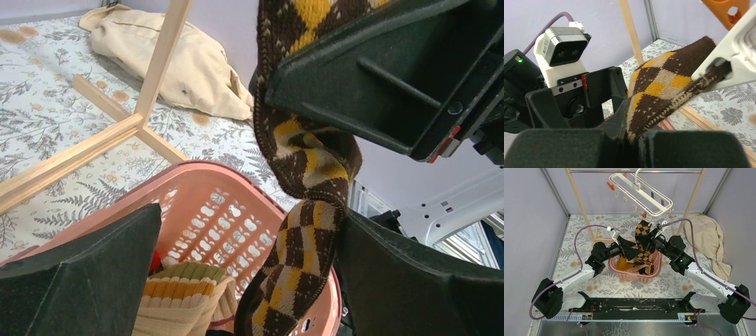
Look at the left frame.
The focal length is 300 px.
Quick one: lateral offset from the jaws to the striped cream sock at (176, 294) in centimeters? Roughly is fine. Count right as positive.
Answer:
-6
